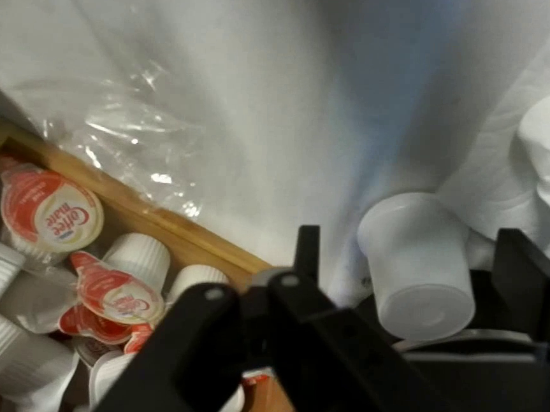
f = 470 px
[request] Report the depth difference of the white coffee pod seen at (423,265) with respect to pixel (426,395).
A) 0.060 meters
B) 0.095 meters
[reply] B
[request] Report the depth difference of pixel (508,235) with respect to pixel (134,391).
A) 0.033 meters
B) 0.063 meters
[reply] B
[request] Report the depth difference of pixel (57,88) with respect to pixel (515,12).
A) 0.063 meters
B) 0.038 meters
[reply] B
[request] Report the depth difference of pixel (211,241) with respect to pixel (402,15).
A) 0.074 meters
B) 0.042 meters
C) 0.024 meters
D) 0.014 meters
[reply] A
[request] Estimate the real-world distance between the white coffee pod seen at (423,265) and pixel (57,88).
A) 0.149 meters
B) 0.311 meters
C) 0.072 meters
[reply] A
